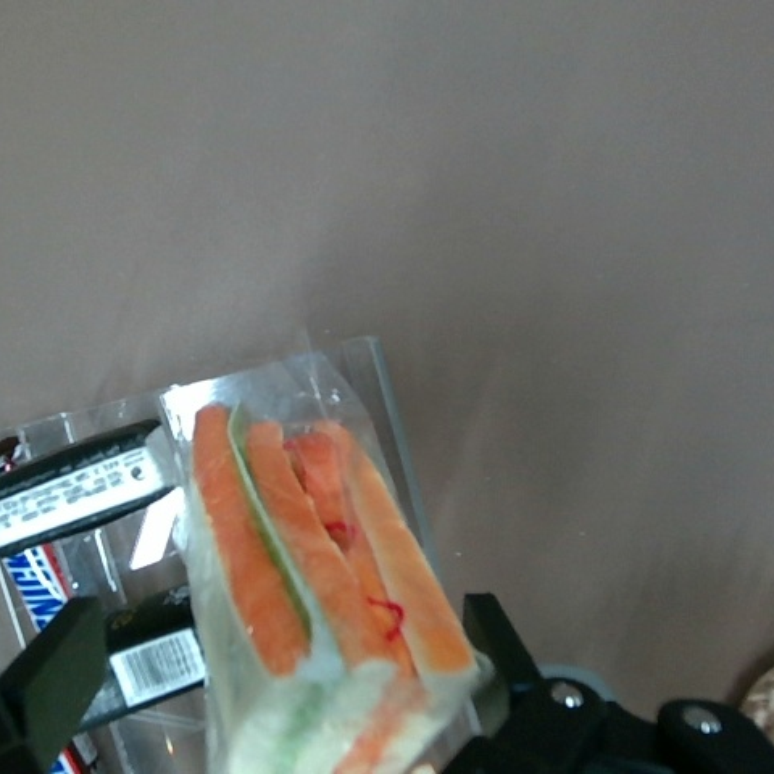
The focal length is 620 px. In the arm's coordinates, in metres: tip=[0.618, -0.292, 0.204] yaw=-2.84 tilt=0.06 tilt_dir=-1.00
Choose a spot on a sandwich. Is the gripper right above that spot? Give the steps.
Sandwich: pixel (323, 563)
Going straight down, the gripper lands at: (288, 601)
Gap right in the image ≈ 0.009 m
Gap up in the image ≈ 0.017 m
Image right, in the arm's axes = (cos(yaw), sin(yaw)) = (cos(-2.84), sin(-2.84)) = (-0.955, -0.297)
Image up, in the arm's axes = (-sin(yaw), cos(yaw)) = (0.297, -0.955)
Move = gap right × image right + gap up × image up = 0.009 × (-0.955, -0.297) + 0.017 × (0.297, -0.955) = (-0.004, -0.019) m
Target = tip + move = (0.618, -0.292) + (-0.004, -0.019) = (0.614, -0.311) m
Length of the move = √((-0.004)² + (-0.019)²) = 0.019 m
Lined up (within 0.02 m)? 0.019 < 0.02, so yes
